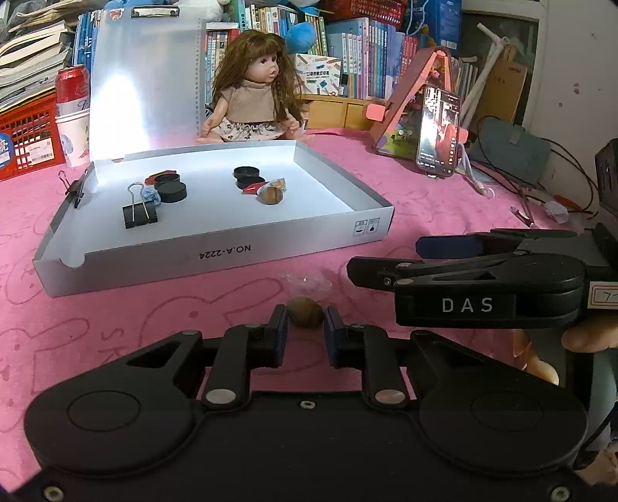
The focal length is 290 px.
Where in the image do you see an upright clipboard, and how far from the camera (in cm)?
(143,81), 40.3 cm

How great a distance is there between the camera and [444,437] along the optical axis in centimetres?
4.3

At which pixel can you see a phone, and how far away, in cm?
(438, 131), 45.5 cm

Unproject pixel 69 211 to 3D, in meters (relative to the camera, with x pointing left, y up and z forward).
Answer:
(0.234, 0.031, 0.211)

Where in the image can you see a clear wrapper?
[305,281]

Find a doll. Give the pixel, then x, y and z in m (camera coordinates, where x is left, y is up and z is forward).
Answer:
(255, 100), at (0.096, 0.265, 0.487)

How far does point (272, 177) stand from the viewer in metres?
0.361

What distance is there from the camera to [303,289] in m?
0.202

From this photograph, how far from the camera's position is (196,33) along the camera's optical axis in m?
0.424

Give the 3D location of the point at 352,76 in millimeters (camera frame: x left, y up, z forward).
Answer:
(-112, 409, 620)

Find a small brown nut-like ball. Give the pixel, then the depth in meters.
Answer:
(305, 312), 0.169 meters

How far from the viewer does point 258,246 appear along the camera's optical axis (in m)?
0.208

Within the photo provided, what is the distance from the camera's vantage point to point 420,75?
44.3cm

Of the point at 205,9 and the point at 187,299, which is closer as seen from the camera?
the point at 187,299

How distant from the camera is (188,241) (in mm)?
180

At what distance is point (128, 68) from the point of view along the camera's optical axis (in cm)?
37.9

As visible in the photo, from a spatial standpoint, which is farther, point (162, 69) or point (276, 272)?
point (162, 69)

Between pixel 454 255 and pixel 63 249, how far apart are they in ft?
1.043

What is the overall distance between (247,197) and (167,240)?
0.147 metres

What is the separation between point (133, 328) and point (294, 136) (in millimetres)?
456

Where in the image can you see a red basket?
(27,139)

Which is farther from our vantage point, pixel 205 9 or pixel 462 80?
pixel 462 80

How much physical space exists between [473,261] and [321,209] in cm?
20.0
